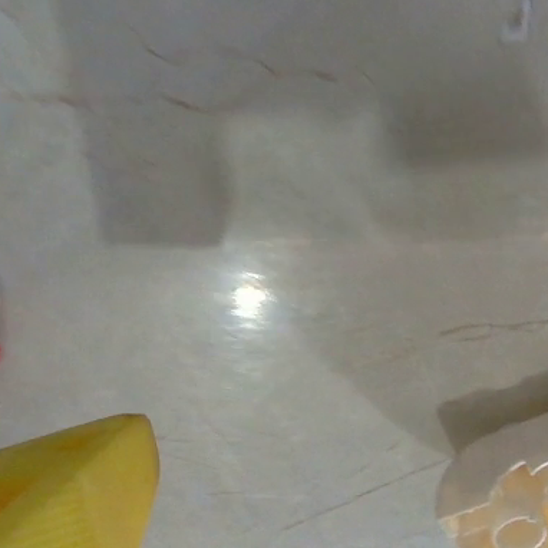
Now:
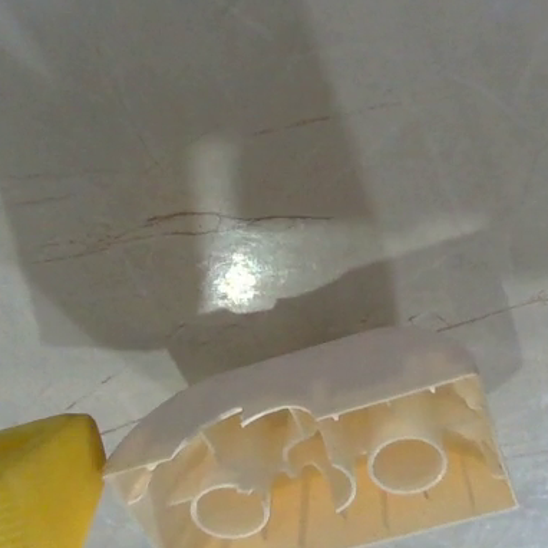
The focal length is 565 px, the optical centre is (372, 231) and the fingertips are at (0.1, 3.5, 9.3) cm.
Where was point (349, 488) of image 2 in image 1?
out of view
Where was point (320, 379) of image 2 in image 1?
out of view
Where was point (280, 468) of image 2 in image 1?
[543, 501]
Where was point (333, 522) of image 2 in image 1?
out of view
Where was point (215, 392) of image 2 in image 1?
[496, 450]
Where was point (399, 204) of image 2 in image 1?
out of view
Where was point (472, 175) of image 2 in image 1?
out of view
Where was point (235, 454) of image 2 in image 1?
[514, 494]
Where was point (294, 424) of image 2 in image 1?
out of view
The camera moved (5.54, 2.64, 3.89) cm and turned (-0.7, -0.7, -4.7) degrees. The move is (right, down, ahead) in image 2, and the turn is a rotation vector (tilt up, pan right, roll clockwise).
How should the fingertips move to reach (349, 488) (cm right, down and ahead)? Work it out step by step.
Match in image 1: out of view, so can't triangulate
Estimated depth ≈ 9.8 cm
Right of the camera = (x - centre x) × depth / focal length = (349 - 372) × 9.8 / 565 = -0.4 cm
Down from the camera = (y - centre y) × depth / focal length = (488 - 231) × 9.8 / 565 = 4.5 cm
Offset = (right, down, depth) - fingertips = (-0.4, 4.5, 9.8) - (0.1, 3.5, 9.3) = (-0.5, 1.0, 0.5) cm
Would closing now pinch that exact spot? maybe
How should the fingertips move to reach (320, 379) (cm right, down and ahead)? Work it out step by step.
Match in image 1: out of view, so can't triangulate
Estimated depth ≈ 9.6 cm
Right of the camera = (x - centre x) × depth / focal length = (320 - 372) × 9.6 / 565 = -0.9 cm
Down from the camera = (y - centre y) × depth / focal length = (379 - 231) × 9.6 / 565 = 2.5 cm
Offset = (right, down, depth) - fingertips = (-0.9, 2.5, 9.6) - (0.1, 3.5, 9.3) = (-1.0, -1.0, 0.3) cm
Would closing now pinch that exact spot? maybe
